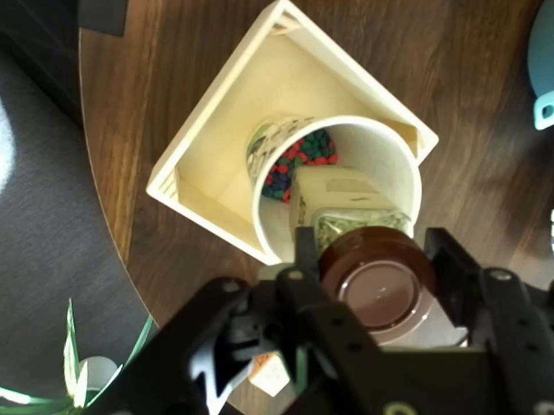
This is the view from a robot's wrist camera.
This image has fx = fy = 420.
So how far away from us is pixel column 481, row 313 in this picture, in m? 0.104 m
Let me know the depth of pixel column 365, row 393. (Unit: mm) 72 mm
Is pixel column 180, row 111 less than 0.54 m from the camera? yes
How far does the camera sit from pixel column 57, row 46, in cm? 108.2 cm
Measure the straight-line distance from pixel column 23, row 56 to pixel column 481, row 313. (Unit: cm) 124.5 cm
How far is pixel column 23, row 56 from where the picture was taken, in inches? 42.2 in
